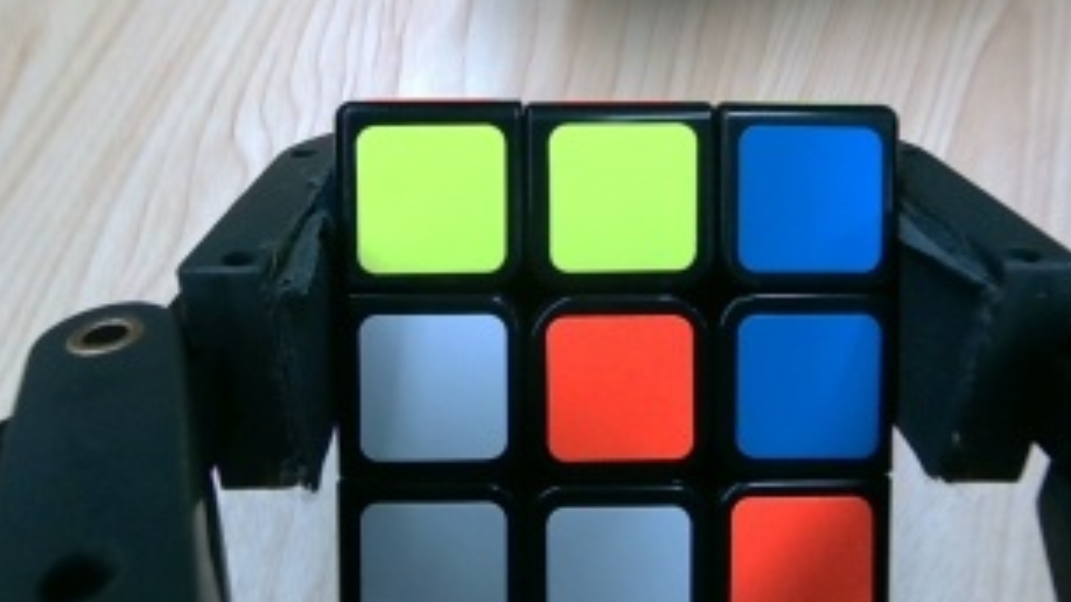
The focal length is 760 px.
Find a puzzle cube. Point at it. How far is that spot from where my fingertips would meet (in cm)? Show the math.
Where the fingertips would meet: at (615, 246), depth ≈ 11.2 cm
Puzzle cube: at (617, 362), depth ≈ 8.2 cm
Ahead = object depth − fingertip depth = 8.2 − 11.2 = -3.0 cm
Right of the fingertips ≈ -0.3 cm
Down from the fingertips ≈ 1.1 cm
Total distance = √(ahead² + right² + down²) = √((-3.0)² + (-0.3)² + 1.1²) = 3.2 cm
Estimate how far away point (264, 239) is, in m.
0.076
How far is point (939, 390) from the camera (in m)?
0.078
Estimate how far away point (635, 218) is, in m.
0.083
